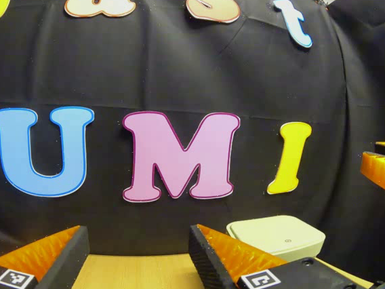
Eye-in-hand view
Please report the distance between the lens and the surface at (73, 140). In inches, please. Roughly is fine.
21 inches
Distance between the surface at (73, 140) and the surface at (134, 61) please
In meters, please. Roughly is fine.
0.31 meters
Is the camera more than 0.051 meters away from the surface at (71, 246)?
Yep
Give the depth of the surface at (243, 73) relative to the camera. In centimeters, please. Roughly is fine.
67 centimeters
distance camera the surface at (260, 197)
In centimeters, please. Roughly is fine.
72 centimeters
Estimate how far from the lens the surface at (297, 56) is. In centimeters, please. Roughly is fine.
73 centimeters
